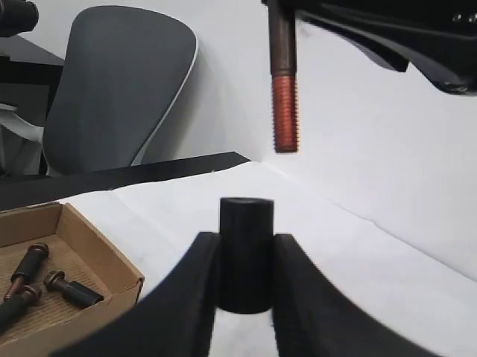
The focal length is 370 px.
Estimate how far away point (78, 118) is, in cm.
100.6
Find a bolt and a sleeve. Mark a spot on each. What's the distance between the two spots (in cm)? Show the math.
Bolt: at (284, 89), depth ≈ 12.5 cm
Sleeve: at (246, 256), depth ≈ 10.8 cm
Difference across the image ≈ 5.4 cm
Depth difference = 12.5 − 10.8 = 1.7 cm
Total distance = √(difference across the image² + depth difference²) = √(5.4² + 1.7²) = 5.7 cm
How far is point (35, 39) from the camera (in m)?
1.438
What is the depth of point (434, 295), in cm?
50.9
